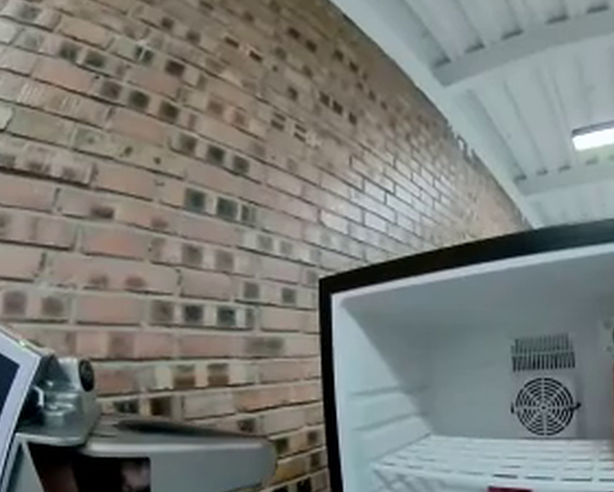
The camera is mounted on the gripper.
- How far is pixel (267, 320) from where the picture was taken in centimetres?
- 79.7 centimetres
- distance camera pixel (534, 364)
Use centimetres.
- 34.2 centimetres
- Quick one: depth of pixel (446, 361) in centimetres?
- 44.0 centimetres
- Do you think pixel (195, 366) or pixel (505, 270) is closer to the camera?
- pixel (505, 270)
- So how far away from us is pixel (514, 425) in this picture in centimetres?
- 33.1 centimetres
